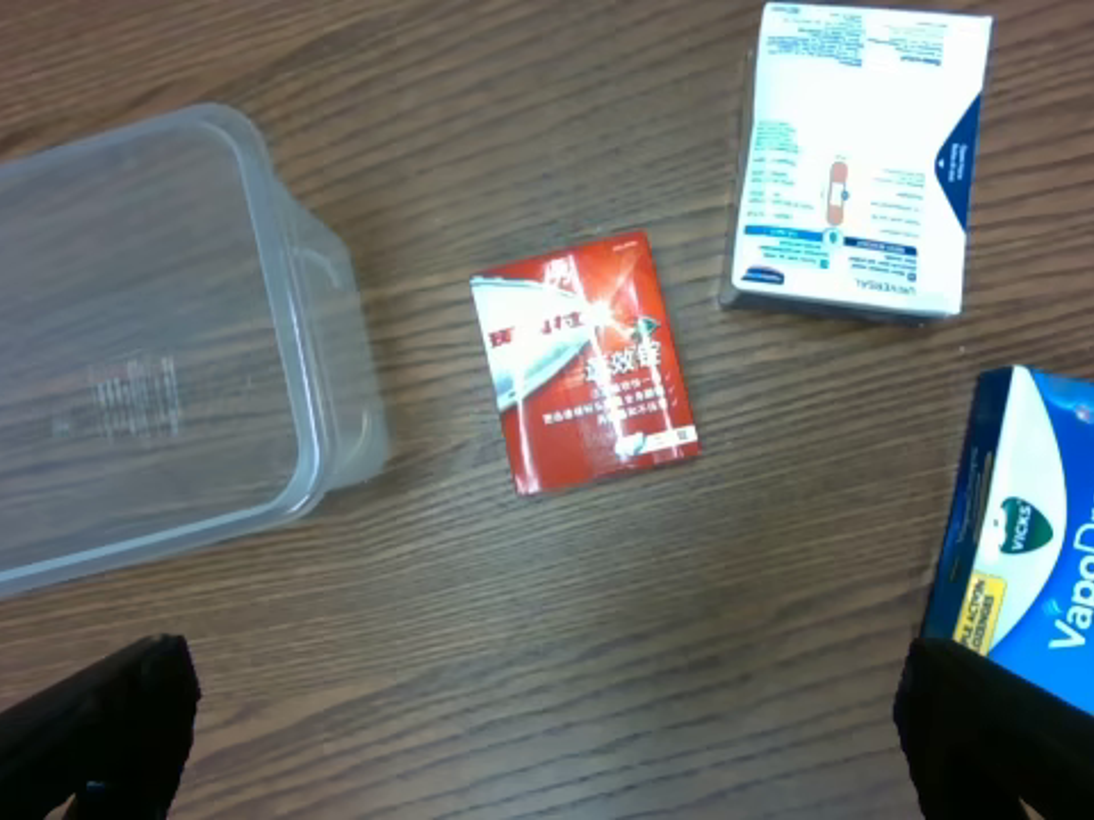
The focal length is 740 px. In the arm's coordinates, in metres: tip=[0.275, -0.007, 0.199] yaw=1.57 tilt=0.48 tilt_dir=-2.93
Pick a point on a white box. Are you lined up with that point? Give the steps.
White box: at (869, 71)
Where the gripper would land: (592, 514)
Offset right in the image ≈ 0.100 m
Offset up in the image ≈ 0.164 m
Image right, in the arm's axes = (cos(yaw), sin(yaw)) = (cos(1.57), sin(1.57)) = (0.001, 1.000)
Image up, in the arm's axes = (-sin(yaw), cos(yaw)) = (-1.000, 0.001)
Move = offset right × image right + offset up × image up = 0.100 × (0.001, 1.000) + 0.164 × (-1.000, 0.001) = (-0.164, 0.100) m
Target = tip + move = (0.275, -0.007) + (-0.164, 0.100) = (0.111, 0.093) m
Length of the move = √((-0.164)² + 0.100²) = 0.192 m
Lined up (within 0.02 m)? 0.192 ≥ 0.02, so no
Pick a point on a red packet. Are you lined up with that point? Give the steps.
Red packet: at (570, 306)
Where the gripper would land: (592, 514)
Offset right in the image ≈ -0.007 m
Offset up in the image ≈ 0.081 m
Image right, in the arm's axes = (cos(yaw), sin(yaw)) = (cos(1.57), sin(1.57)) = (0.001, 1.000)
Image up, in the arm's axes = (-sin(yaw), cos(yaw)) = (-1.000, 0.001)
Move = offset right × image right + offset up × image up = -0.007 × (0.001, 1.000) + 0.081 × (-1.000, 0.001) = (-0.081, -0.007) m
Target = tip + move = (0.275, -0.007) + (-0.081, -0.007) = (0.194, -0.014) m
Length of the move = √((-0.081)² + (-0.007)²) = 0.081 m
Lined up (within 0.02 m)? 0.081 ≥ 0.02, so no
